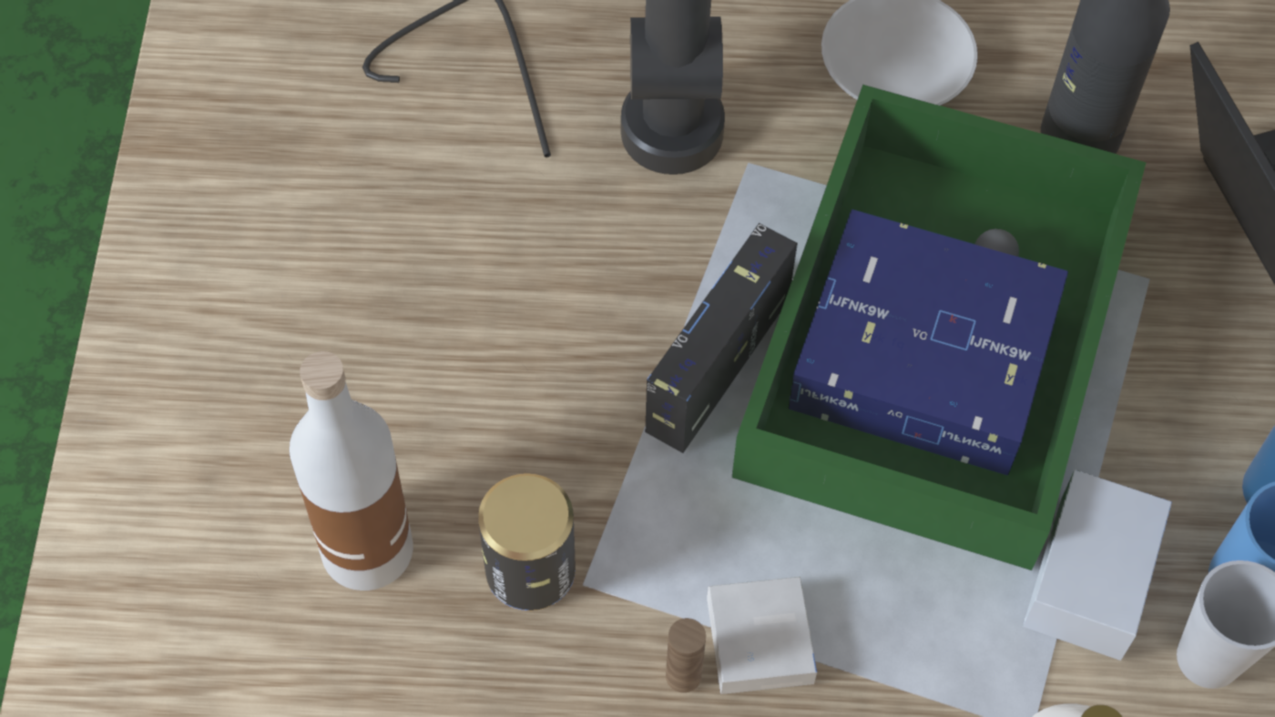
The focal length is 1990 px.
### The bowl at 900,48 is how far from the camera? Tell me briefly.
About 1.91 m from the camera.

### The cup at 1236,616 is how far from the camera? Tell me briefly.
About 1.58 m from the camera.

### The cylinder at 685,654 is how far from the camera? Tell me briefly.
About 1.52 m from the camera.

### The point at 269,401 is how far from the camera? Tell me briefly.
About 1.71 m from the camera.

